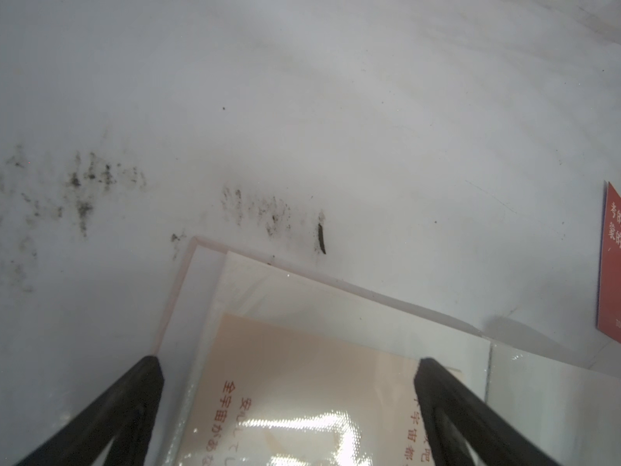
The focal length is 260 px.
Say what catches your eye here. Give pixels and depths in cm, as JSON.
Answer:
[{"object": "sleeved card", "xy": [309, 383], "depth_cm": 12.3}]

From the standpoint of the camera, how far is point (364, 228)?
145 millimetres

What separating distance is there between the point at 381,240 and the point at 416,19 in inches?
5.70

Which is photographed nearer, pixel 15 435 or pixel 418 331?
pixel 15 435

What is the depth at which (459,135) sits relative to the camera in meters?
0.187

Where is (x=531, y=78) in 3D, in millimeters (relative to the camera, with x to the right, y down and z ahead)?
(192, -127, 237)

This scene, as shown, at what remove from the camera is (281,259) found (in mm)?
124

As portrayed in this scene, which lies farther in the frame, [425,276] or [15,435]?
[425,276]

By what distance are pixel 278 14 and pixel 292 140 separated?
0.062 m

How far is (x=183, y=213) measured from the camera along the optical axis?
0.347 feet

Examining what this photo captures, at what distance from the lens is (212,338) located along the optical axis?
106mm

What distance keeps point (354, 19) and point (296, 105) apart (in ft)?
0.229

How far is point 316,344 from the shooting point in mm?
125

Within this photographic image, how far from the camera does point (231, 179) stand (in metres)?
0.115

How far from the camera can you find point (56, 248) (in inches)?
3.42

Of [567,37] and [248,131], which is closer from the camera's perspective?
[248,131]

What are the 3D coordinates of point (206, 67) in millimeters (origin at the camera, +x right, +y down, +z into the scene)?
(-47, -70, 114)

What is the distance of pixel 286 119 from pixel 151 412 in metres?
0.126
